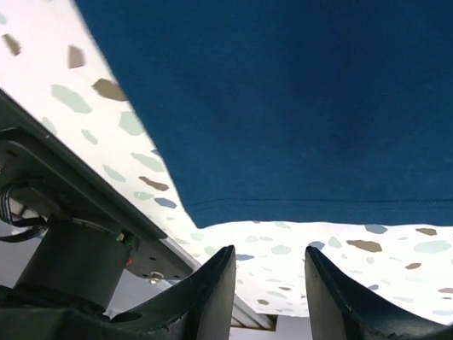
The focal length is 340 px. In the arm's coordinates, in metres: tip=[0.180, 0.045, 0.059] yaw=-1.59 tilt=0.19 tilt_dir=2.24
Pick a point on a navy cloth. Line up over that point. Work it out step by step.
Navy cloth: at (364, 111)
Where the gripper would land: (284, 163)
Error right in the image: about 0.033 m
Error up in the image: about 0.041 m
Image right, in the arm's axes = (cos(yaw), sin(yaw)) = (cos(-1.59), sin(-1.59)) = (-0.019, -1.000)
Image up, in the arm's axes = (-sin(yaw), cos(yaw)) = (1.000, -0.019)
Move = error right * image right + error up * image up = 0.033 * (-0.019, -1.000) + 0.041 * (1.000, -0.019) = (0.040, -0.034) m
Target = tip + move = (0.180, 0.045) + (0.040, -0.034) = (0.220, 0.011) m
Distance to move = sqrt(0.040^2 + (-0.034)^2) = 0.052 m
Lined up to begin with (within 0.02 m)? 0.052 >= 0.02, so no
